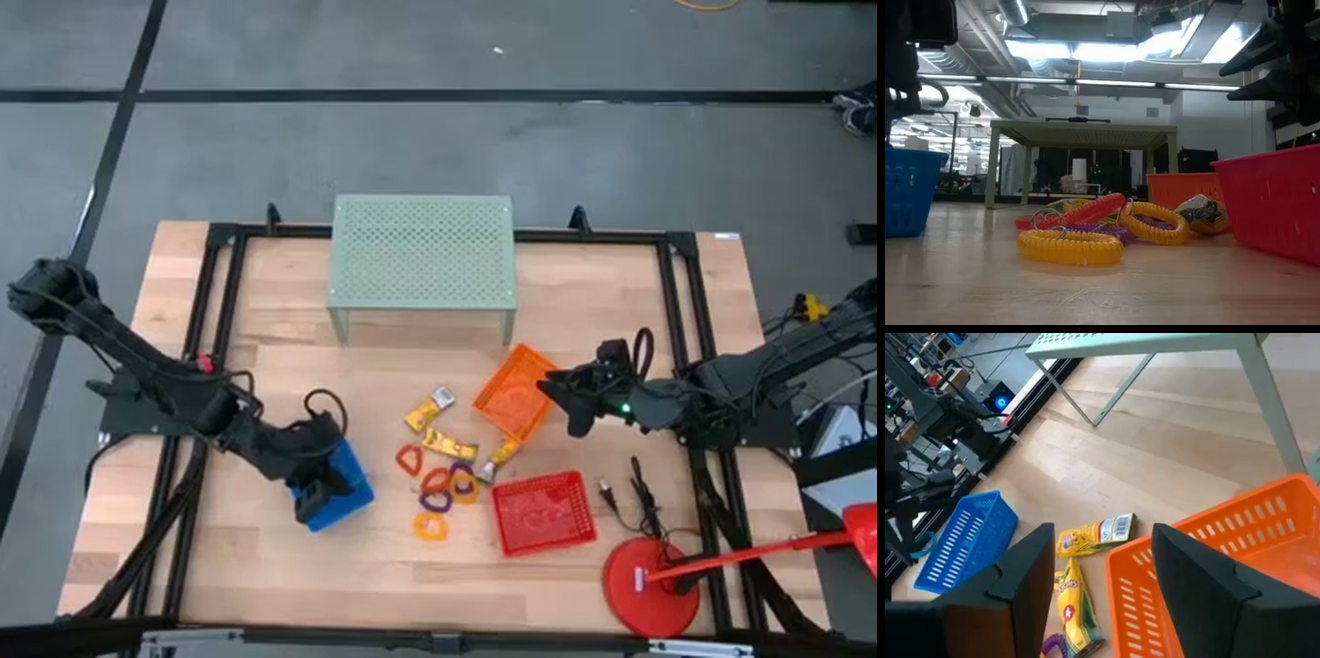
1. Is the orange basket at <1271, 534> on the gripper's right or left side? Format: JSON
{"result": "right"}
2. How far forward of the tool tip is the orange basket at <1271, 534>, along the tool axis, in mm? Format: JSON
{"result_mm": 105}
